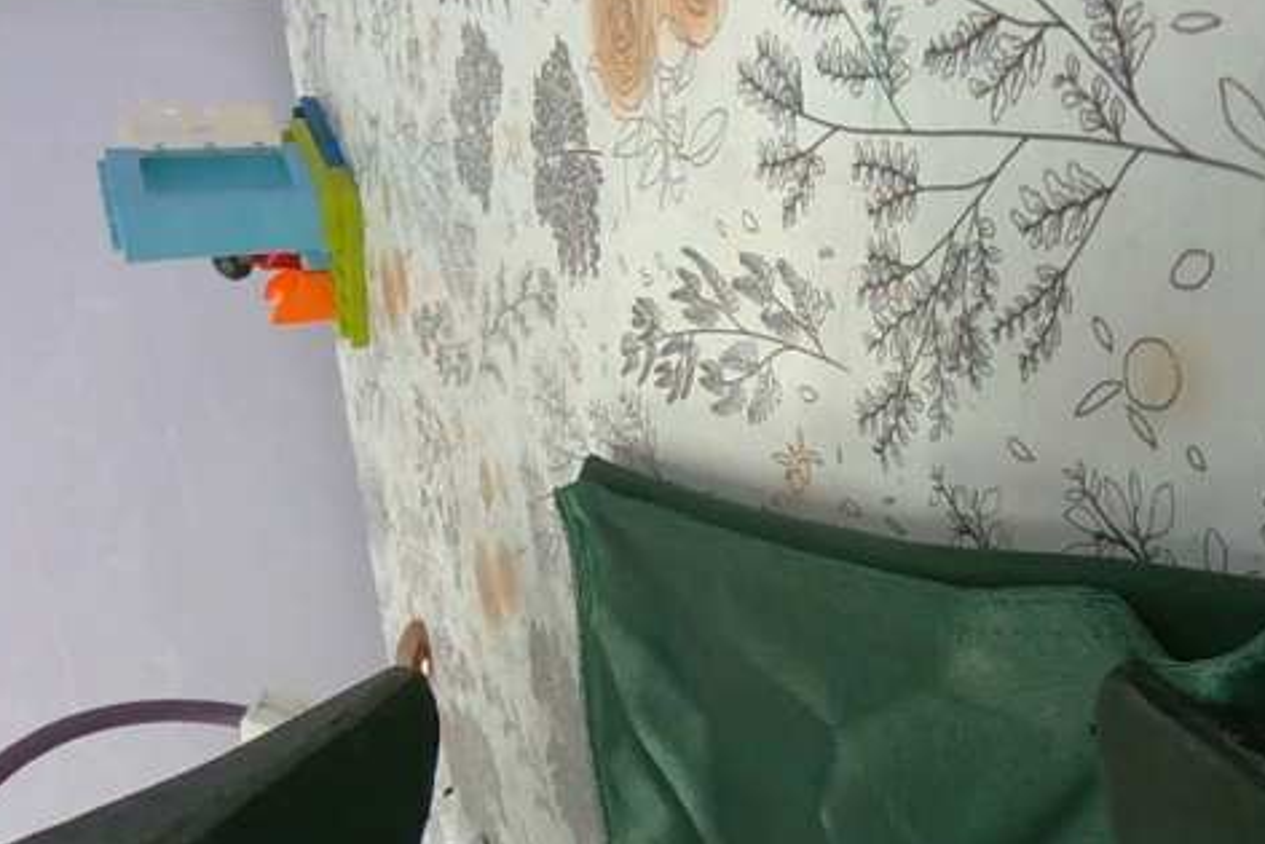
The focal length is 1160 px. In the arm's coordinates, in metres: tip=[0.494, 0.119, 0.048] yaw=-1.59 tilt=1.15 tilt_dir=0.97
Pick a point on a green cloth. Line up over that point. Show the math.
Green cloth: at (842, 676)
Spot straight below the gripper: (1004, 625)
Gap right in the image ≈ -0.042 m
Gap up in the image ≈ -0.027 m
Image right, in the arm's axes = (cos(yaw), sin(yaw)) = (cos(-1.59), sin(-1.59)) = (-0.019, -1.000)
Image up, in the arm's axes = (-sin(yaw), cos(yaw)) = (1.000, -0.019)
Move = gap right × image right + gap up × image up = -0.042 × (-0.019, -1.000) + (-0.027) × (1.000, -0.019) = (-0.026, 0.043) m
New position = tip + move = (0.494, 0.119) + (-0.026, 0.043) = (0.468, 0.162) m
Length of the move = √((-0.026)² + 0.043²) = 0.050 m
Lined up already (within 0.02 m)? 0.050 ≥ 0.02, so no
